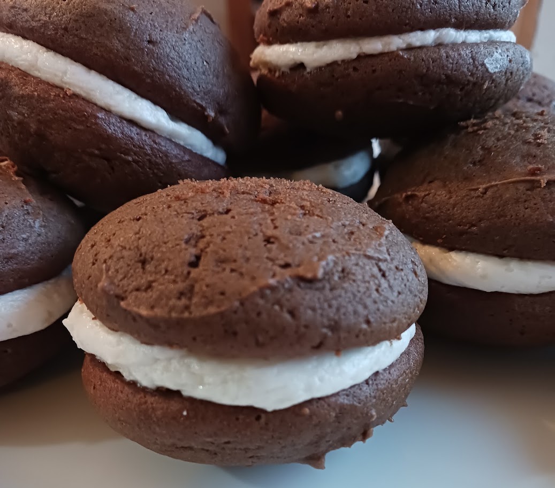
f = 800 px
[request] Ignore everything else; how wide is the chocolate cake cookie located at x=248, y=320?
A. 7.3 cm
B. 4.0 cm
C. 23.7 cm
D. 13.1 cm
[reply] A.
[request] How far away from the viewer does the chocolate cake cookie located at x=248, y=320 sit?
A. 4.5 cm
B. 8.4 cm
C. 2.4 cm
D. 15.7 cm
[reply] D.
[request] Find the distance between the white cream filling located at x=230, y=373 and the camera.
A. 16.3 cm
B. 9.1 cm
[reply] A.
[request] depth of the dark brown cookie crust located at x=251, y=270
A. 27.3 cm
B. 15.9 cm
[reply] B.
[request] I'd like the distance from the camera to the bottom cookie half located at x=249, y=424.
A. 11.2 cm
B. 7.6 cm
C. 5.2 cm
D. 16.5 cm
[reply] D.
[request] how long is the thing, the dark brown cookie crust located at x=251, y=270
A. 7.3 cm
B. 13.1 cm
[reply] A.
